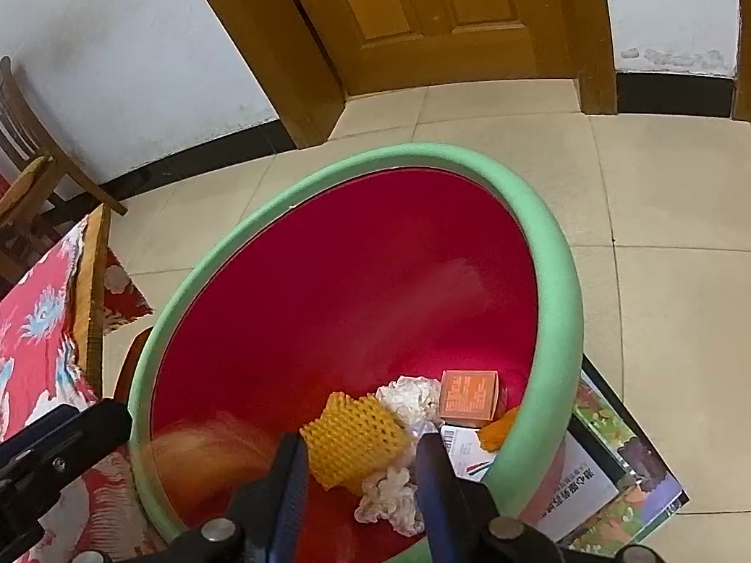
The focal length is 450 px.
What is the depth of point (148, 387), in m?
0.248
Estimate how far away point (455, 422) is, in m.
0.374
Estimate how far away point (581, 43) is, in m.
0.813
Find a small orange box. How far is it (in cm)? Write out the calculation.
Location: (469, 394)
Opposite edges: (438, 399), (498, 399)
Apparent size = 498 - 438 = 60 px
Physical size: about 5.2 cm
Depth = focal length * physical size / apparent size = 450 * 5.2 / 60 = 39.0 cm
